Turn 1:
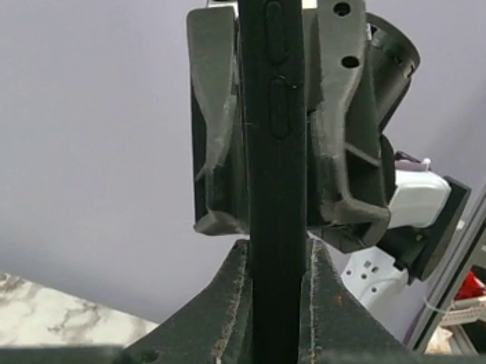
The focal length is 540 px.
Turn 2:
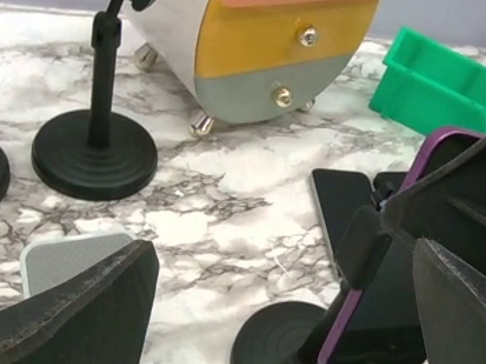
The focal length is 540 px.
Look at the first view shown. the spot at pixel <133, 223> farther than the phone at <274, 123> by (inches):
28.7
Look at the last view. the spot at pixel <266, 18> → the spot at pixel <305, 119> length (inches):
7.8
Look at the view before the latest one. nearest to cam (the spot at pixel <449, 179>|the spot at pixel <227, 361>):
spot at pixel <227, 361>
